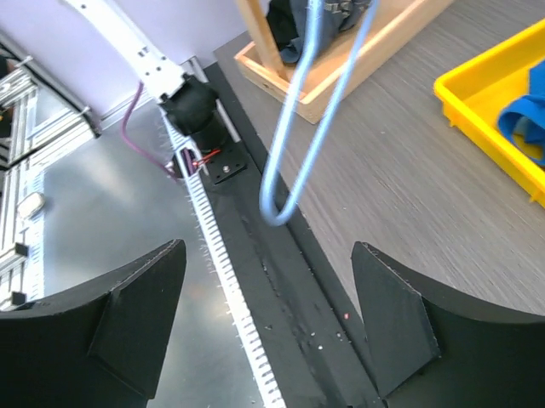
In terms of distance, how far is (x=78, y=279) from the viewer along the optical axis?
0.609 m

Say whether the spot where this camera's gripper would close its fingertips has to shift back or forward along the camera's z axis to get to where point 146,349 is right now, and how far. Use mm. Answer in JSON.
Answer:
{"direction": "back", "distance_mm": 48}

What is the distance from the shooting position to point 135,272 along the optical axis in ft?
0.318

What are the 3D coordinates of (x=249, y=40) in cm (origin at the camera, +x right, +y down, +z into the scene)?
(-5.8, -38.6, 78.2)

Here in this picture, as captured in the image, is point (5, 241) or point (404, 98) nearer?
point (404, 98)

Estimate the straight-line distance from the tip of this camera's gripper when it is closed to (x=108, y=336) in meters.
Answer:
0.081

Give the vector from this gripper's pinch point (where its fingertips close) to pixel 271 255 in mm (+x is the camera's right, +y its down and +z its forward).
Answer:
(-1, 59, 346)

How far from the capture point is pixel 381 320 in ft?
0.348

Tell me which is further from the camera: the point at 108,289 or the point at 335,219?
the point at 335,219

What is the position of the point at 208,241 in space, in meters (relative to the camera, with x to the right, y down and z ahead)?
(-0.108, 0.063, 0.547)

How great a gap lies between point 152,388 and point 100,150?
790mm

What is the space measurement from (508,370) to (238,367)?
0.436 meters

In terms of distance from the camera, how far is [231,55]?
2.543 ft

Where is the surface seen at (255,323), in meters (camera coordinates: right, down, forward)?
(-0.025, 0.164, 0.456)

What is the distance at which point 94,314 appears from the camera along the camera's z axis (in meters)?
0.072

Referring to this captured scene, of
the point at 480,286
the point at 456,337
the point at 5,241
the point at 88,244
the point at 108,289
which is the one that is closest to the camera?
the point at 456,337

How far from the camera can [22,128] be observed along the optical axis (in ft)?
3.176

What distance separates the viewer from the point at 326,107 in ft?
1.900

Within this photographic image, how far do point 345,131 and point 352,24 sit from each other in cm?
23.2

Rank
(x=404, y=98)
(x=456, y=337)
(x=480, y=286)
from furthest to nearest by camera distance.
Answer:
(x=404, y=98)
(x=480, y=286)
(x=456, y=337)

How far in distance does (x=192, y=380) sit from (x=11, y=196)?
2.309 feet

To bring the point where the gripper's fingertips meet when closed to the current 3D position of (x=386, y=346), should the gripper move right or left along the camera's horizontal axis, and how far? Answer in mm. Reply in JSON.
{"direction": "right", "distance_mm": 37}

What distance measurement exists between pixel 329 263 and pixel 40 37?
0.722 m

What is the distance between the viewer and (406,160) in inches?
19.39

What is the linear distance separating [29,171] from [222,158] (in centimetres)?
58.2

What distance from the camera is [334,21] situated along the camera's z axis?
60.3 cm

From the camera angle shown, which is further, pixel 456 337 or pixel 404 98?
pixel 404 98
